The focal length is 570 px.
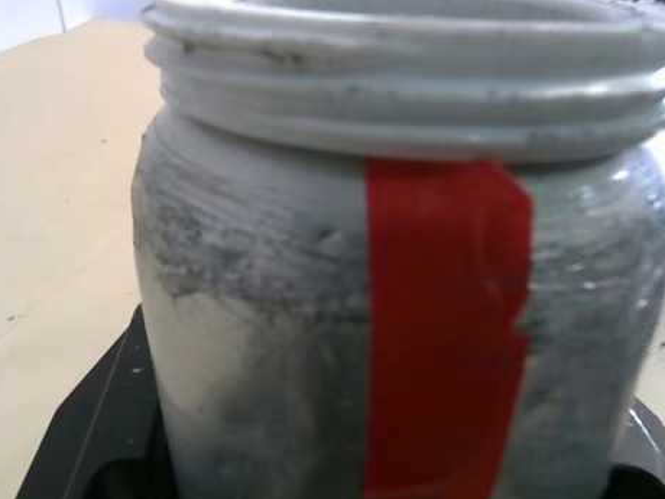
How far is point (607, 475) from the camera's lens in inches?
2.47

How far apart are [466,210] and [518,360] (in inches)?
0.65

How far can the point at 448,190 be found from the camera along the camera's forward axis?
5.4 cm

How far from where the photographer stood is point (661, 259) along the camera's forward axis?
0.214 ft

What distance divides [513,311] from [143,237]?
38 mm

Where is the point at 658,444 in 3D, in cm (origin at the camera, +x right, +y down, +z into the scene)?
(3.7, 2.2, 6.6)

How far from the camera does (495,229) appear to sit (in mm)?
55

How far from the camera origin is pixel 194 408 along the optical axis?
0.183ft

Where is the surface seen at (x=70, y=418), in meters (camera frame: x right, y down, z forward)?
(-0.029, 0.019, 0.061)

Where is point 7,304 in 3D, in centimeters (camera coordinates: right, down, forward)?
(-14.8, 2.5, 25.0)

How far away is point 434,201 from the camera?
0.054m

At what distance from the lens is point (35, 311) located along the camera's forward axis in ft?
0.810

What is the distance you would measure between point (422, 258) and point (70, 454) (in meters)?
0.041

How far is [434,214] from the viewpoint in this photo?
0.054 meters

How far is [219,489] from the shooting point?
57 millimetres
